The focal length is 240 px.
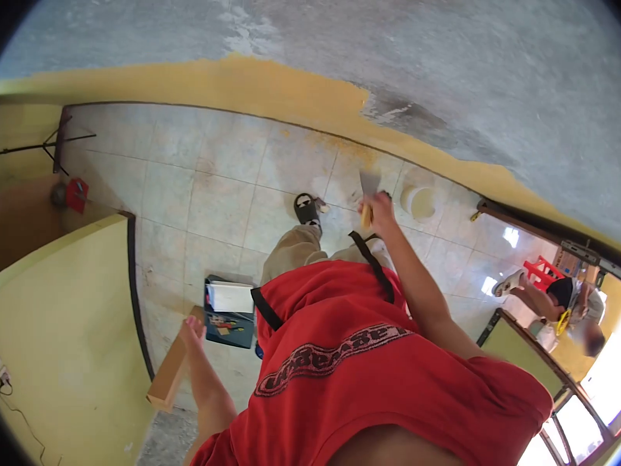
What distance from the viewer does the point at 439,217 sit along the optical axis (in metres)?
1.438

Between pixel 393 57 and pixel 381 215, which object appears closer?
pixel 393 57

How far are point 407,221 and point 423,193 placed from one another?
0.257 m

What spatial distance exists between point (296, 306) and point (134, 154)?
164.6 cm

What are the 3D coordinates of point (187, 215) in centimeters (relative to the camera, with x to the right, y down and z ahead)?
(-81.0, -11.4, 142.2)

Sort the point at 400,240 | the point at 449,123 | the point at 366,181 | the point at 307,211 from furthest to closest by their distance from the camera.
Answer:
the point at 307,211, the point at 366,181, the point at 400,240, the point at 449,123

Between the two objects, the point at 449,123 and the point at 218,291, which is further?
the point at 218,291

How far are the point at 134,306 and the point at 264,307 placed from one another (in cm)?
203.1

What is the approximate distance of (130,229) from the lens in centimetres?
140.8

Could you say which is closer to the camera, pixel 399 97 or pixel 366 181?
pixel 399 97

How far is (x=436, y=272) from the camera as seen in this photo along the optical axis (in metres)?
1.525

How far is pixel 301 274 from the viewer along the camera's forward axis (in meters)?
0.527

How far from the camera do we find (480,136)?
396 millimetres

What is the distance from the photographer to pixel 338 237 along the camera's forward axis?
1.427 m

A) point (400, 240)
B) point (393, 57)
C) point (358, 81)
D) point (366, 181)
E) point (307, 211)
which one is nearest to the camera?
point (393, 57)

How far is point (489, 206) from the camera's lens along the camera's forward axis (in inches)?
56.48

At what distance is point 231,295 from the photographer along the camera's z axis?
152.1 centimetres

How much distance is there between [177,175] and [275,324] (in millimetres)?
1339

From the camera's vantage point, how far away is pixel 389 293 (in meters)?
0.443

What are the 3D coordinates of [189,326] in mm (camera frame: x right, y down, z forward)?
(-389, 295, 651)

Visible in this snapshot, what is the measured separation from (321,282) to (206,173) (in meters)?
1.196

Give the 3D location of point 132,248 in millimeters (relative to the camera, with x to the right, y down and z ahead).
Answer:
(-1386, 114, 1468)

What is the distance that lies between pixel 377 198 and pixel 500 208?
1556 mm
